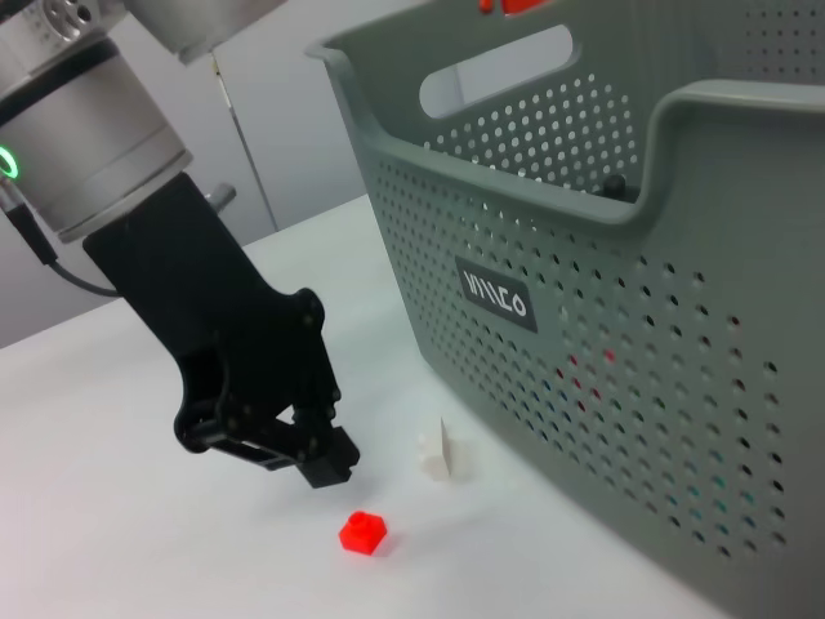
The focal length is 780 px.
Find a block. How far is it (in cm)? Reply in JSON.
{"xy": [361, 533], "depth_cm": 35.0}
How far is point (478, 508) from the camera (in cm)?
35.6
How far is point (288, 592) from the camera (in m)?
0.343
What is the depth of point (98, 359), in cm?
60.5
